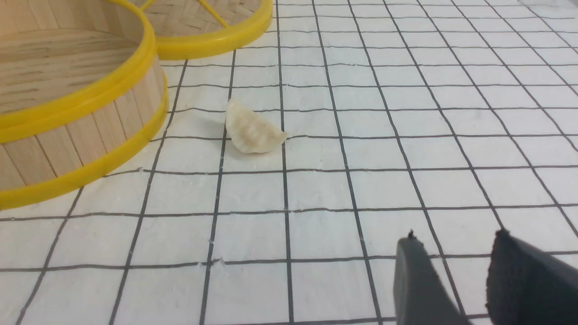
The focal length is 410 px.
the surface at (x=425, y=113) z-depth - 14.5 inches
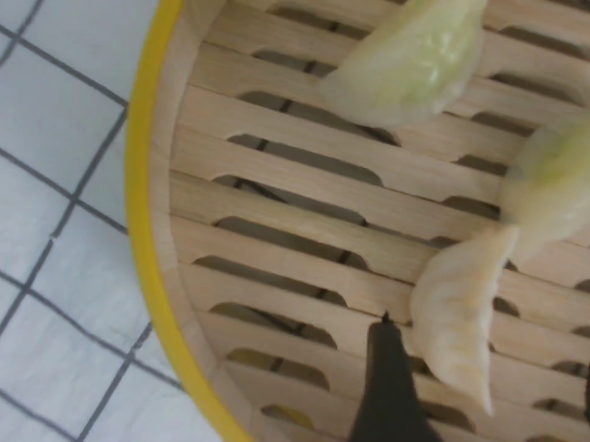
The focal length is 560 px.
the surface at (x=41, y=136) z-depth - 8.2 inches
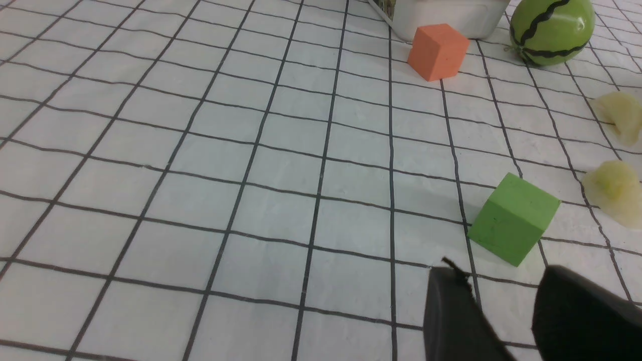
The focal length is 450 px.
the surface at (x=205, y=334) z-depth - 8.4 inches
